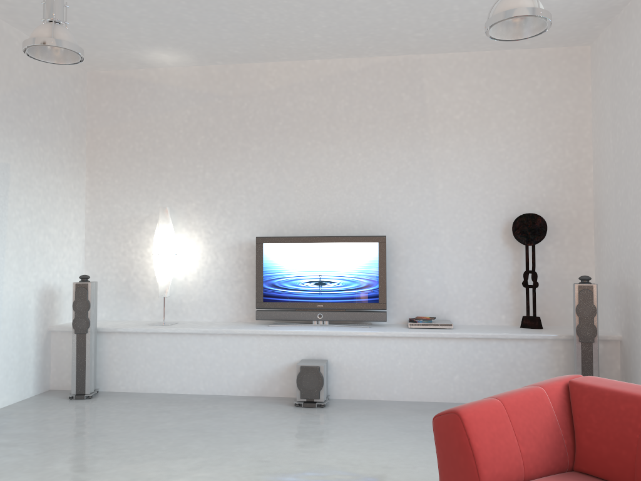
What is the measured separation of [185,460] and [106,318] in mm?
3061

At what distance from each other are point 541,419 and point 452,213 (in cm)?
345

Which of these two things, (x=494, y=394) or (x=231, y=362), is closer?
(x=494, y=394)

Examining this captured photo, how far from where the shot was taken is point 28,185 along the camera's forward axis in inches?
212

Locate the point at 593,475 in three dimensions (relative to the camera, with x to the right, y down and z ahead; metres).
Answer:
(1.21, 1.04, 2.47)

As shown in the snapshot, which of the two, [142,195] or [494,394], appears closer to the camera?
[494,394]

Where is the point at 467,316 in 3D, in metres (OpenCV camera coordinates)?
(1.52, 0.79, 5.74)

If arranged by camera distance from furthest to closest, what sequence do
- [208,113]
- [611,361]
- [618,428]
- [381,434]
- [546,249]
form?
[208,113]
[546,249]
[611,361]
[381,434]
[618,428]

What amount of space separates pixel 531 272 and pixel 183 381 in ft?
11.7

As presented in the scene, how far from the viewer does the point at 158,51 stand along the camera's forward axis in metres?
5.78

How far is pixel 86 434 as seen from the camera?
4.23m

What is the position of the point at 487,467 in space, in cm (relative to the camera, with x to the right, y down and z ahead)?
(69, 93, 228)

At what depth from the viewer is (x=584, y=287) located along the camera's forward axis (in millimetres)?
4702

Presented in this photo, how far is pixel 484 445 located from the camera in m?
2.32

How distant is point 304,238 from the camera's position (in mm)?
5748

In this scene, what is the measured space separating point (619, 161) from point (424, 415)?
9.29 feet

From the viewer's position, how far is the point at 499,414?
243 cm

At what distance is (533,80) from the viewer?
18.8 ft

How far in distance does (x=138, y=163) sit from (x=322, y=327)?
2.81 meters

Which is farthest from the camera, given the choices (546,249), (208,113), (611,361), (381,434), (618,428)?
(208,113)

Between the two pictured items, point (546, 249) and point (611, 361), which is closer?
point (611, 361)

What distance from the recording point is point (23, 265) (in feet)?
17.4

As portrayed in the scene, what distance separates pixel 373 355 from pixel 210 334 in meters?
1.61
